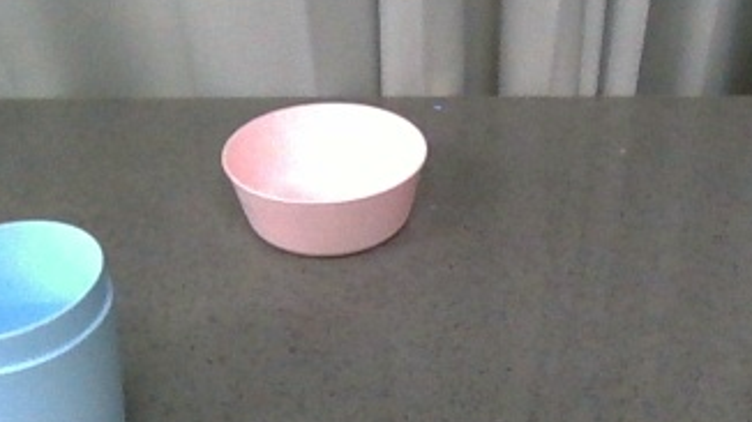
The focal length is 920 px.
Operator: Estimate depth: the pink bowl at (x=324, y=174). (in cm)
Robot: 60 centimetres
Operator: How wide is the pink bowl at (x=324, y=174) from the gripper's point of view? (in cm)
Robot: 11 centimetres
